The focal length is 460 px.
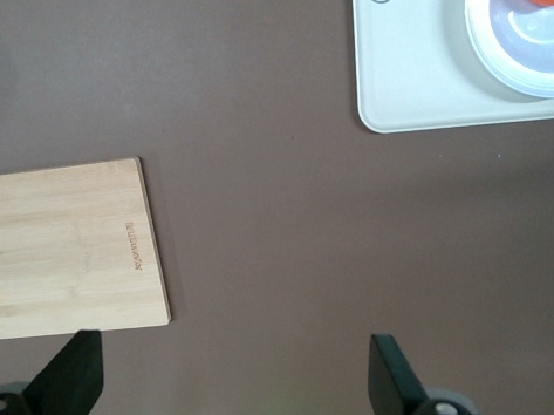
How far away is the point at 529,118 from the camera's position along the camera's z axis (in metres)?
0.563

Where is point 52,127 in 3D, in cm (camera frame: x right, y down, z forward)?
(-29.6, -10.6, 58.4)

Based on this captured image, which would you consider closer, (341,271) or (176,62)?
(176,62)

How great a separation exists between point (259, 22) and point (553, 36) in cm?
35.3

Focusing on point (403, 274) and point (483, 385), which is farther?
point (483, 385)

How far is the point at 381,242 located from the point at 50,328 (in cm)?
48.5

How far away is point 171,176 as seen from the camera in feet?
1.962

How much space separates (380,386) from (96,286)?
0.570m

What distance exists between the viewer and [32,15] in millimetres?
547

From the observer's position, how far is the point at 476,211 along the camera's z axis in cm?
59.9

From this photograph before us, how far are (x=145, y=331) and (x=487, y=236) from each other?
19.40 inches

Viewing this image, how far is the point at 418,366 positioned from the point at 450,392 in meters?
0.064

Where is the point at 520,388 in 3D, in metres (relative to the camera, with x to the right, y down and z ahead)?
(0.350, 0.260, 0.669)

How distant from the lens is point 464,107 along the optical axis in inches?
22.11

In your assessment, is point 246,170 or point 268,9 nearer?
point 268,9

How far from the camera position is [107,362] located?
677mm

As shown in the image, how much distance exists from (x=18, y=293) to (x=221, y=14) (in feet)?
1.564

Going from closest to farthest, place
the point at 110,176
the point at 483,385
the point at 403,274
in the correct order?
the point at 110,176
the point at 403,274
the point at 483,385

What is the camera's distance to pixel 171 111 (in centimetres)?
57.6

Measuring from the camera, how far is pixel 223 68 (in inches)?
22.03

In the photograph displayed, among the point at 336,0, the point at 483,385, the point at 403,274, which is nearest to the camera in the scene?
the point at 336,0

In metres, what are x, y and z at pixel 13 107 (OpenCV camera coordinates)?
(-0.346, -0.131, 0.578)

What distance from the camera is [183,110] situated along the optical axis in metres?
0.575
